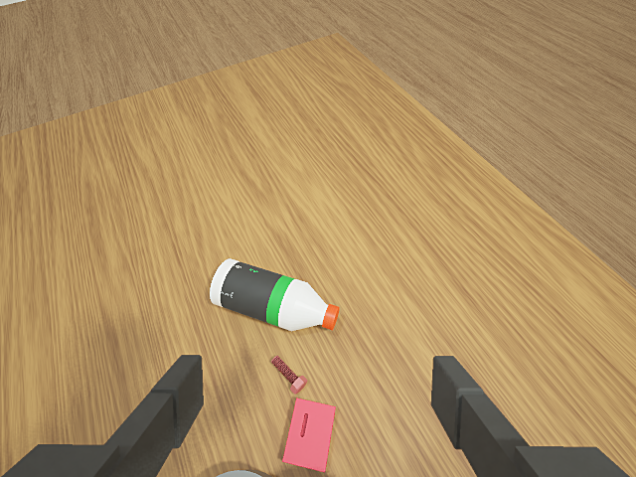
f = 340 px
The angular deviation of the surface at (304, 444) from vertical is 90 deg.
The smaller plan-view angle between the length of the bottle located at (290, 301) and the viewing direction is 67 deg.
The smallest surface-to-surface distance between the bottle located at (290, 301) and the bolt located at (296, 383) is 3.3 cm.
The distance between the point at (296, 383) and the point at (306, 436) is 5.6 cm.
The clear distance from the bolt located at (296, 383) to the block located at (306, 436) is 0.6 cm.
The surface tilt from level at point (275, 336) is 0 deg.
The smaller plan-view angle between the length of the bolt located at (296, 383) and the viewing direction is 42 deg.
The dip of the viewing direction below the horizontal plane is 56 deg.
